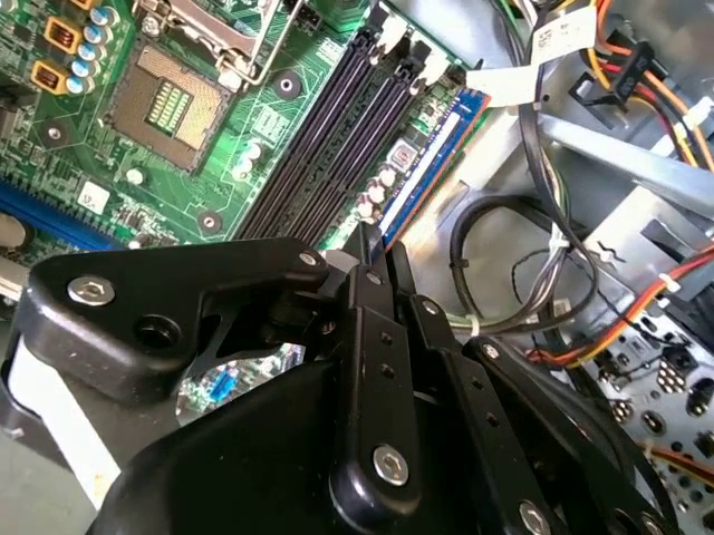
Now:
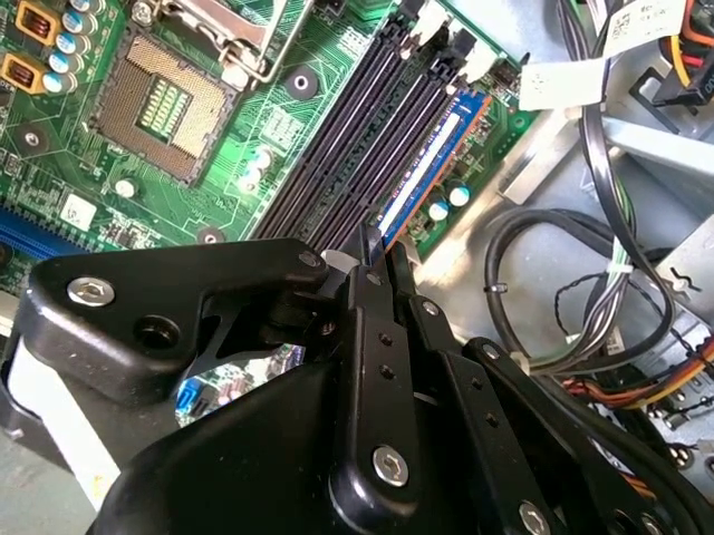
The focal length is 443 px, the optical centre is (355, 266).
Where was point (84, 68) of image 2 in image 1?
[100, 72]
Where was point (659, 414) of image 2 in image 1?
[608, 378]
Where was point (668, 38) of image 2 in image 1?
[586, 49]
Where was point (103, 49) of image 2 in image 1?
[116, 56]
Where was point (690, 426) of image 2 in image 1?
[632, 387]
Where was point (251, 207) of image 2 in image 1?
[244, 193]
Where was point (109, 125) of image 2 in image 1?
[122, 121]
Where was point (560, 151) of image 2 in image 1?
[511, 143]
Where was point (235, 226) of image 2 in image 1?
[231, 210]
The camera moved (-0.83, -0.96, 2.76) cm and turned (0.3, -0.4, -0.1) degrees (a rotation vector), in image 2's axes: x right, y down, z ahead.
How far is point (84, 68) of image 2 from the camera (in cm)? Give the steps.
In image 1: (100, 72)
Lens distortion: small
Corrected for the turn = (100, 72) rotated by (-0.3, 0.4, 0.1) degrees = (105, 75)
Shift in x = 105 - 84 = 21 px
Pixels from centre = 105 - 355 = -250 px
Depth = (focal length * move right - pixels from centre * move ahead) / shift = (443 * (-0.83) - (-250) * 2.76) / 21 = (-367.69 - (-690)) / 21 = 322.31 / 21 = 15.3 cm
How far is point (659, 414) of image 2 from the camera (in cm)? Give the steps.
In image 1: (608, 378)
Lens distortion: small
Corrected for the turn = (608, 378) rotated by (-0.3, 0.4, 0.1) degrees = (612, 381)
Shift in x = 612 - 659 = -47 px
Pixels from centre = 612 - 355 = 257 px
Depth = (focal length * move right - pixels from centre * move ahead) / shift = (443 * (-0.83) - 257 * 2.76) / (-47) = (-367.69 - 709.32) / (-47) = -1077.01 / (-47) = 22.9 cm
